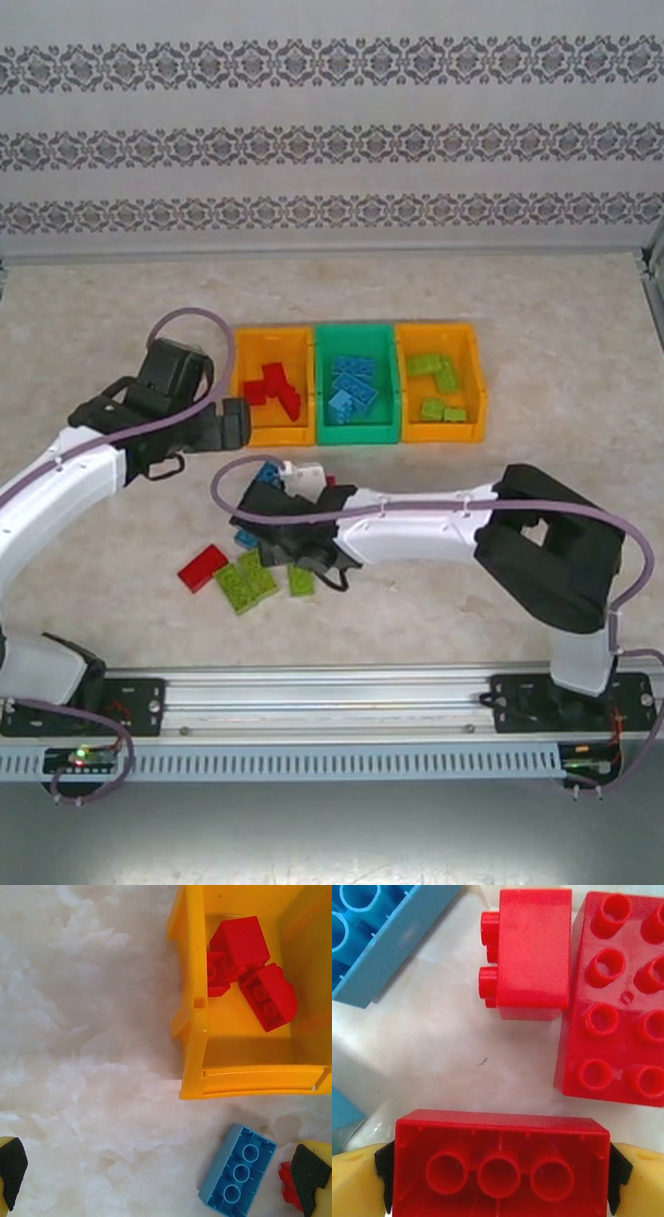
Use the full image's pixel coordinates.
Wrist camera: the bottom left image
(1) Is the upturned blue lego at [237, 1167] at a distance of less than 10 cm from the tips of the gripper fingers?
(A) No (B) Yes
Solution: (A)
